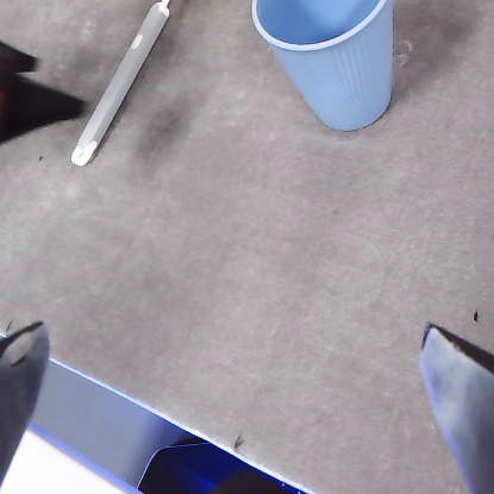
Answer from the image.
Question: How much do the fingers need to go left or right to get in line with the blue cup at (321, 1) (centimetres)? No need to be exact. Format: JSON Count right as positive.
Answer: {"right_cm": 6}

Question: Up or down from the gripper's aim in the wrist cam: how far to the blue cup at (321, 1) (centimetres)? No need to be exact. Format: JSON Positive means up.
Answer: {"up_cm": 9}

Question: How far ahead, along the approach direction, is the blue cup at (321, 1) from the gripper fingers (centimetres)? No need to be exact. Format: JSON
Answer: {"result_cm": 27}

